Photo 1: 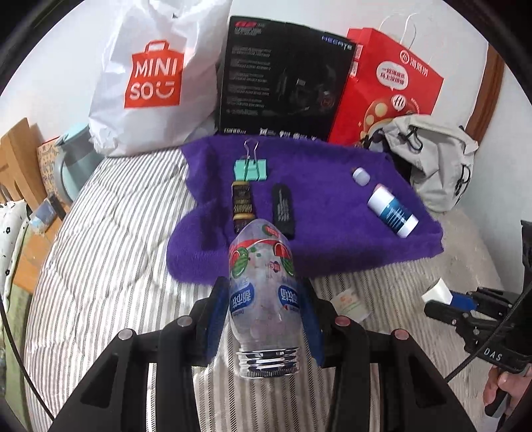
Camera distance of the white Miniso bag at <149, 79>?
7.3in
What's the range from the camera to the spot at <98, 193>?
8.9in
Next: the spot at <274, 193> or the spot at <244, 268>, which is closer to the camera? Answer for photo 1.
The spot at <244, 268>
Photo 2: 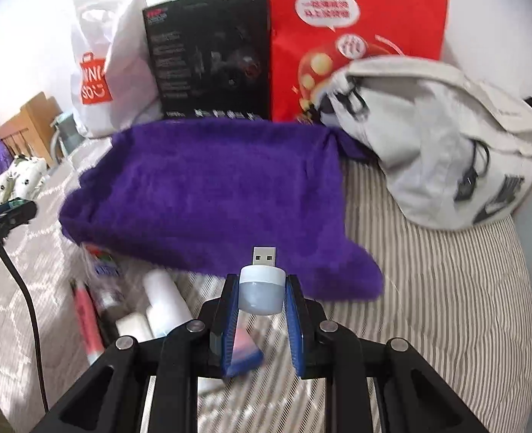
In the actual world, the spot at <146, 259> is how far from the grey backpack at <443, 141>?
11.8in
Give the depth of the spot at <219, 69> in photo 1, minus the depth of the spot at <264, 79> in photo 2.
-2.2in
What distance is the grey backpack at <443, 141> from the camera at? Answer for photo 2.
6.2in
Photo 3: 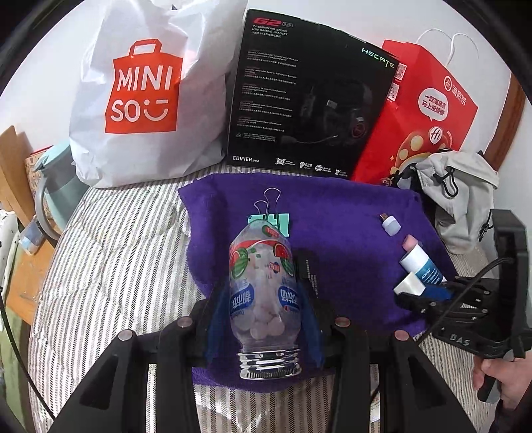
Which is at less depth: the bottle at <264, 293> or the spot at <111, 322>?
The bottle at <264, 293>
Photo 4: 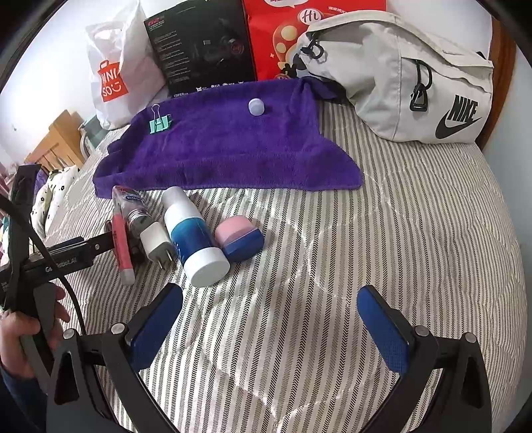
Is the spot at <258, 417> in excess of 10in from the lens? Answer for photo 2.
No
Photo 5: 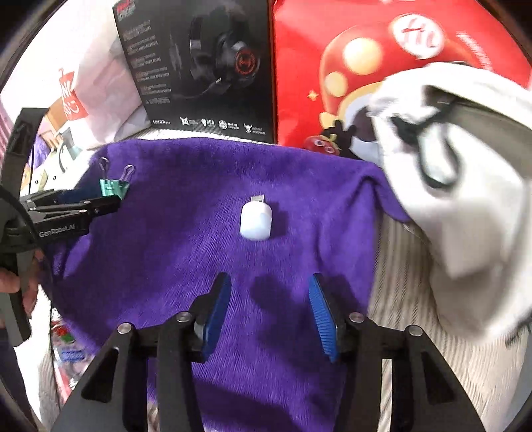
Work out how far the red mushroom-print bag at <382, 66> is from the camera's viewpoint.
3.5in
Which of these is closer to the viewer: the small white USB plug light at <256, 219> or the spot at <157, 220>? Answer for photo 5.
The small white USB plug light at <256, 219>
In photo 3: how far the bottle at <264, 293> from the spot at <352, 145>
11.0in
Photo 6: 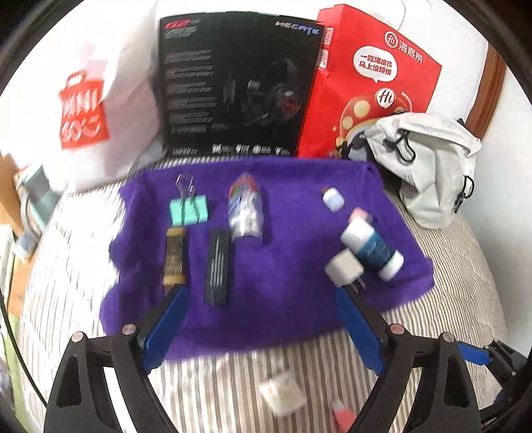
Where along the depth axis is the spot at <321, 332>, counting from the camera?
6.5in
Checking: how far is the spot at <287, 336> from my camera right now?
6.3in
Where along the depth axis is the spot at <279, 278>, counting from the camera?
7.7in
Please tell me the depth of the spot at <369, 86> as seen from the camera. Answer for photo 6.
7.9in
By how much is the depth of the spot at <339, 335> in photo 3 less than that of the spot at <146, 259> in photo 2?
5.3in
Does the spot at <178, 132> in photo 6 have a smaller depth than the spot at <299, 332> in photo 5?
No
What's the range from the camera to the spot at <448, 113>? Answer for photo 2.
5.6in
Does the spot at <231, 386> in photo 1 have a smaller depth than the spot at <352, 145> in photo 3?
Yes
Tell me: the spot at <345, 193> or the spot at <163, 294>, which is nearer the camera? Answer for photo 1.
The spot at <163, 294>
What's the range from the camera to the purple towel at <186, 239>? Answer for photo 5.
6.3in
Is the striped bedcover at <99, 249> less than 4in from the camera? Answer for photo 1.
No
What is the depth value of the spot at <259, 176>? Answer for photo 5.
7.0in
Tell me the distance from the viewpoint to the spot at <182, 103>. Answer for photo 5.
8.1in
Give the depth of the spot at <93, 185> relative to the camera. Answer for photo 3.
8.5in
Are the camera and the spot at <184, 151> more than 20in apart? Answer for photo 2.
No
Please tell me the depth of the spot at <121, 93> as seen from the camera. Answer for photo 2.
12.2in
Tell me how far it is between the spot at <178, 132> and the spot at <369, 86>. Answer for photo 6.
11.2in
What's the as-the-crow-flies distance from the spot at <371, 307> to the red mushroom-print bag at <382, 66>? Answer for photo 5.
6.8in
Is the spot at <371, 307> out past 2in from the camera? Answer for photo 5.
Yes
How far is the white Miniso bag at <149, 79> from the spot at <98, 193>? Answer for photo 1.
7.0in
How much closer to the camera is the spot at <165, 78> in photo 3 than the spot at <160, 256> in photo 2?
2.5in
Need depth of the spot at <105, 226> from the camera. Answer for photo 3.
7.7in
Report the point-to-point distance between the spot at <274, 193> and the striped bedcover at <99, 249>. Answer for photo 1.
8.6in
